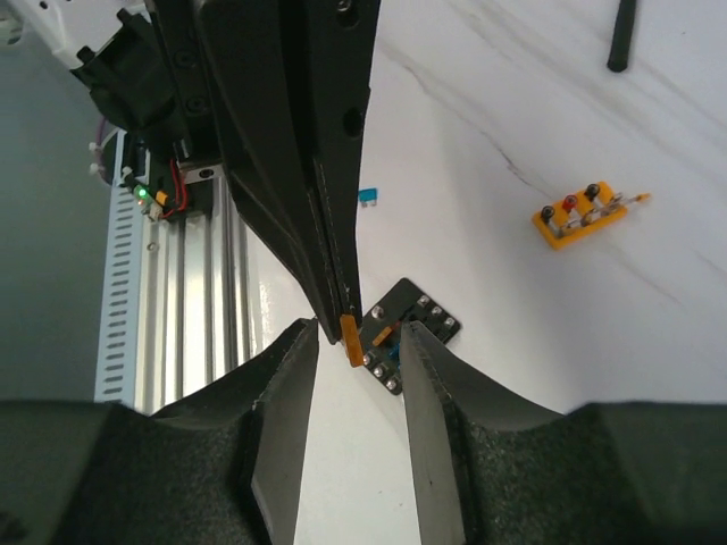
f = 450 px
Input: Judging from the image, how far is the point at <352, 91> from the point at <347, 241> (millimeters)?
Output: Around 50 mm.
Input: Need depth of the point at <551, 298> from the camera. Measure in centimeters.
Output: Around 39.1 cm.
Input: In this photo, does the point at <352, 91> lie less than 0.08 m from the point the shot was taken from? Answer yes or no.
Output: No.
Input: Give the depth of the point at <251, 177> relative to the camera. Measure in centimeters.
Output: Around 16.8 cm.
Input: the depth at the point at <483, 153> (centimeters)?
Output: Around 45.4 cm.
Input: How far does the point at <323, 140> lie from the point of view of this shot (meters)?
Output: Around 0.143 m.
